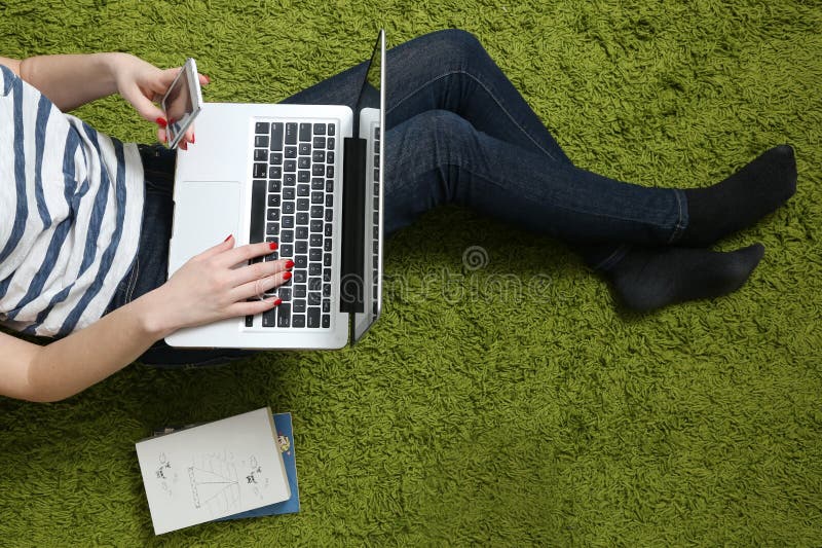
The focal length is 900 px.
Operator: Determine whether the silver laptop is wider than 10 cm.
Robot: yes
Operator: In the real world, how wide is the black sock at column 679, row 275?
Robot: 8.3 cm
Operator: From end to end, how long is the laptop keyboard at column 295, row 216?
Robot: 26.9 cm
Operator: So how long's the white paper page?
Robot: 21.0 cm
